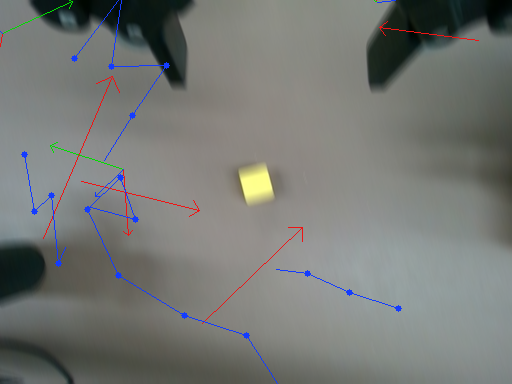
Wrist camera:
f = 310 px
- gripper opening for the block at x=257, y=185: 5.1 centimeters
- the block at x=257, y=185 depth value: 53.5 centimeters
